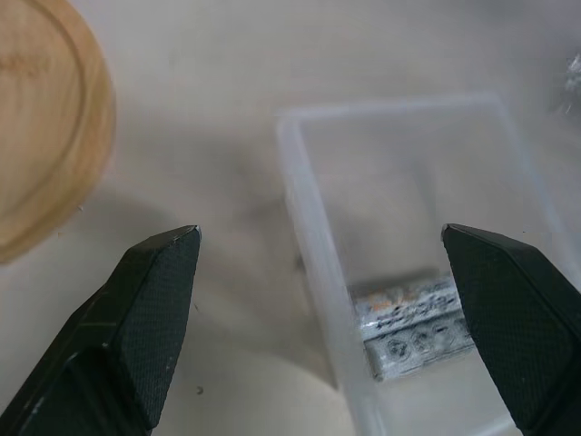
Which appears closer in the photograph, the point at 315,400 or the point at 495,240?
the point at 495,240

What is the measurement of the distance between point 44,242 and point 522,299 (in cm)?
14.7

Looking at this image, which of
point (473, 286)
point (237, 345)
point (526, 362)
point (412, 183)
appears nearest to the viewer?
point (526, 362)

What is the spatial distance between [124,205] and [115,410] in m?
0.090

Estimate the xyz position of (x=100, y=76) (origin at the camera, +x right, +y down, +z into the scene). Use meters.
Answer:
(-0.078, -0.059, 0.145)

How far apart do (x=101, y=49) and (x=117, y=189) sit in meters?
0.069

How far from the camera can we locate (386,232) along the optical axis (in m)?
0.161

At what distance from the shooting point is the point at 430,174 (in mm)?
175

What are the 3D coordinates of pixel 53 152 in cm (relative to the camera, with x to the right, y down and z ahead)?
(-8.9, -2.5, 13.3)

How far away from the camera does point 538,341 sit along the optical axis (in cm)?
6.3

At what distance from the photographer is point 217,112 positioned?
15.6 cm

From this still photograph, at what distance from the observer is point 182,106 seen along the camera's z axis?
0.154 m

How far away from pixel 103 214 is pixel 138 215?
0.013m

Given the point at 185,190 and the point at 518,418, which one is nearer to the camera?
the point at 518,418

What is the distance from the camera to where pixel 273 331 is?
5.22 inches

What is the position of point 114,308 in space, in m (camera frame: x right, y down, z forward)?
(-0.031, 0.015, 0.062)

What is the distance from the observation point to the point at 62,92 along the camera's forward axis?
5.56 inches

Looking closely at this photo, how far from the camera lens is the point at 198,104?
0.511 feet

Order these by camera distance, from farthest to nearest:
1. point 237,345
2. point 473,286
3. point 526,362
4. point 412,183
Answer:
point 412,183, point 237,345, point 473,286, point 526,362

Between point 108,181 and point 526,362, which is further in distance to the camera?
point 108,181

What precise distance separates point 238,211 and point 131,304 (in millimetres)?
84

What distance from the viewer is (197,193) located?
0.143 meters
